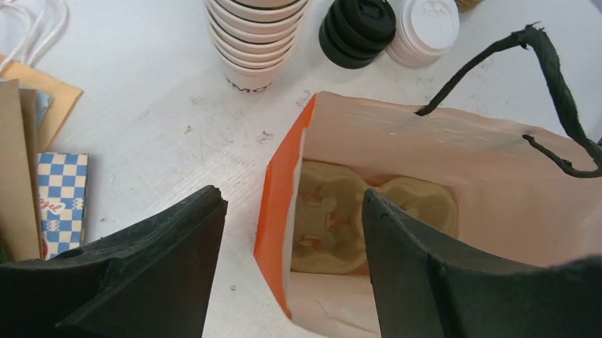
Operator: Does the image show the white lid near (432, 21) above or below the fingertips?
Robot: above
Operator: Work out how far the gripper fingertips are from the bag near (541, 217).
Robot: 9.6 in
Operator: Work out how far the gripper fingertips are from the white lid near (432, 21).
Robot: 15.1 in
